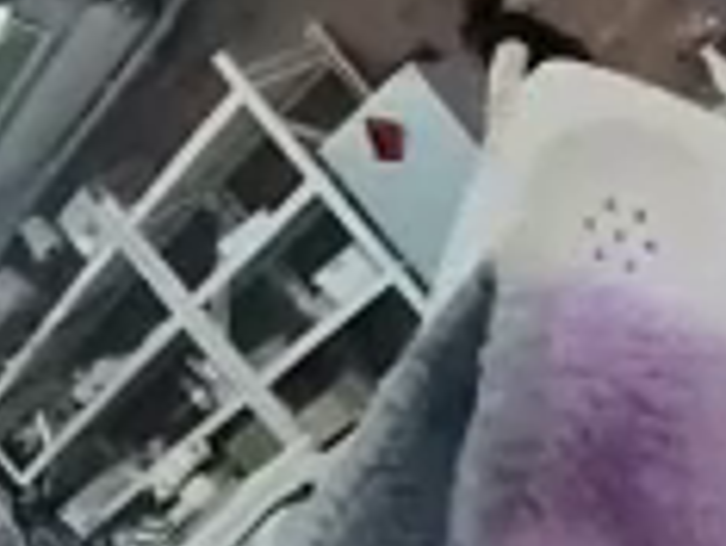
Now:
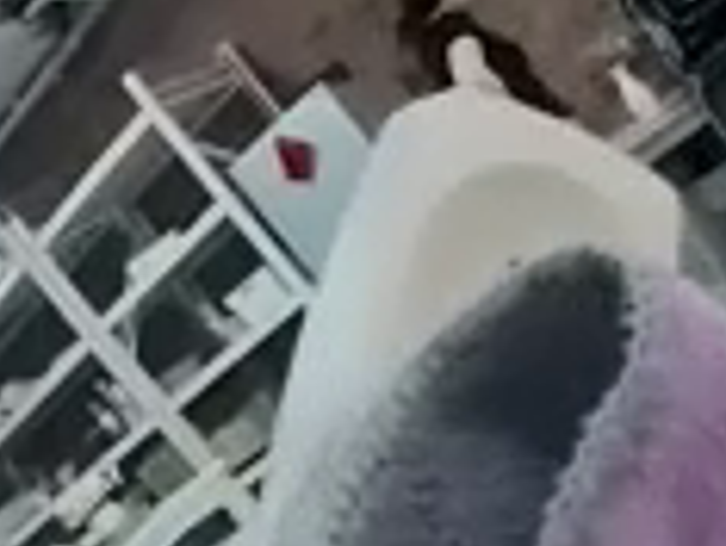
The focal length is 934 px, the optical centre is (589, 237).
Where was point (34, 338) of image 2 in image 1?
[126, 314]
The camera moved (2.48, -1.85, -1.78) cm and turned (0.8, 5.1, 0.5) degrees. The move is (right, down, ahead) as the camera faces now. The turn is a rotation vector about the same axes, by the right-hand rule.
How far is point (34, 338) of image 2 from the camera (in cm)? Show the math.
Match in image 1: (126, 314)
Lens distortion: too large to triangulate
Depth by eye ~ 431.3 cm
